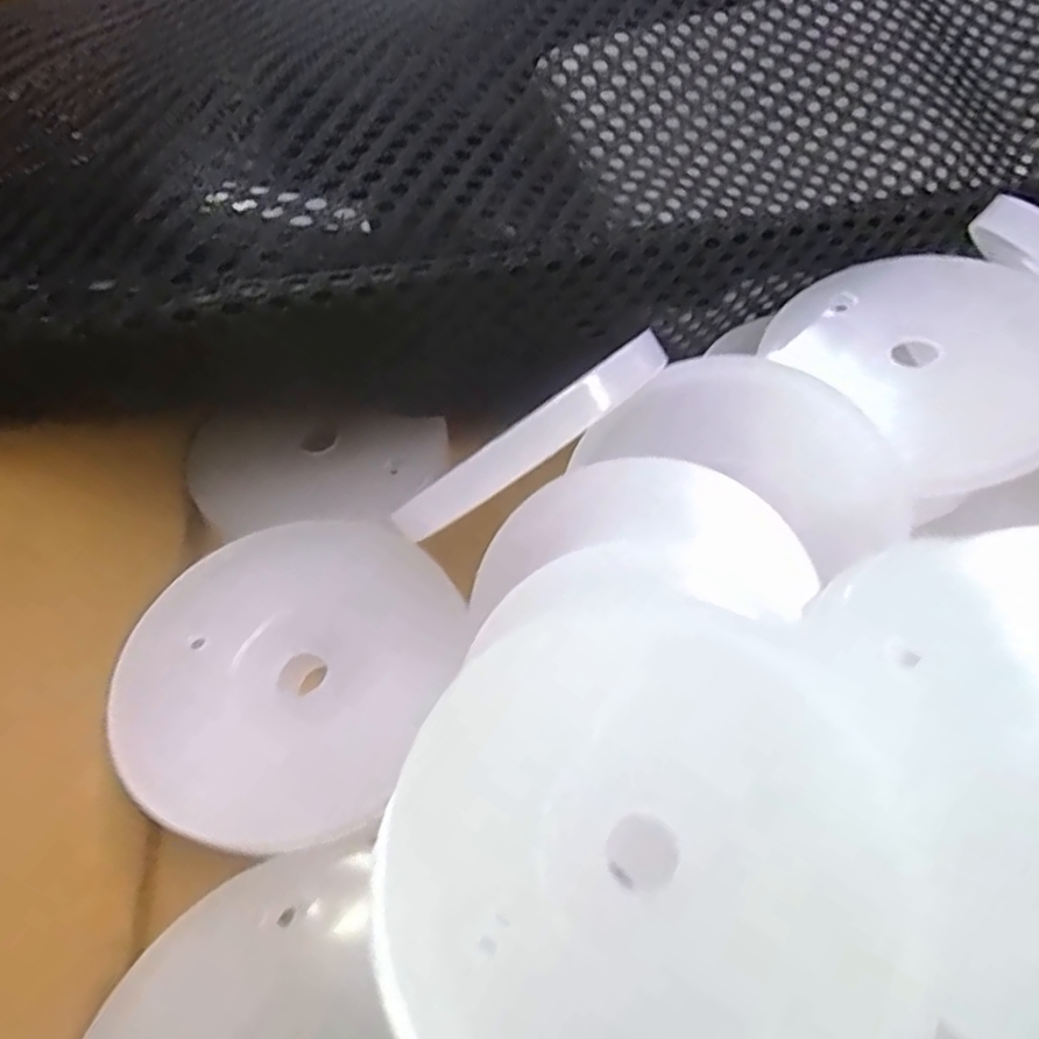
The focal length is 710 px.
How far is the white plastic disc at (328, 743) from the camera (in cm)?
10.9
